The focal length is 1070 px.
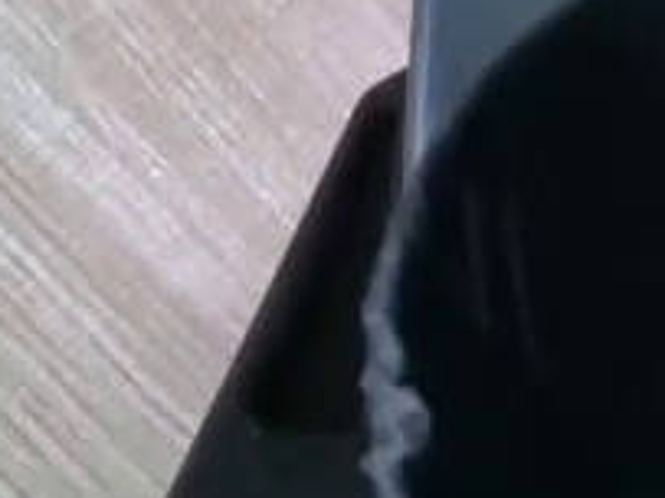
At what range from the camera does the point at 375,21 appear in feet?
0.87

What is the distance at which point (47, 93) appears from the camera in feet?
0.84

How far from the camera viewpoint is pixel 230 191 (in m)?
0.26

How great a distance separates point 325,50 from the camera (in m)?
0.26

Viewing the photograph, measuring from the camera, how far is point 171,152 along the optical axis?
0.852ft

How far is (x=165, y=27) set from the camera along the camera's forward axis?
0.853 feet

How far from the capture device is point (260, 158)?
261 millimetres

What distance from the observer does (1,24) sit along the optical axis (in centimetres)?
25.6

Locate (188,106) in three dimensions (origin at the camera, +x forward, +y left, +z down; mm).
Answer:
(260, 33, -34)

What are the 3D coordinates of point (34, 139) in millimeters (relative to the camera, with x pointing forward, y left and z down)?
(257, 66, -26)

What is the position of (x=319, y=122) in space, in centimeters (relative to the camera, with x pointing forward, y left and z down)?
(26.2, 0.2, -3.1)

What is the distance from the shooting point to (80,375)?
0.847 feet
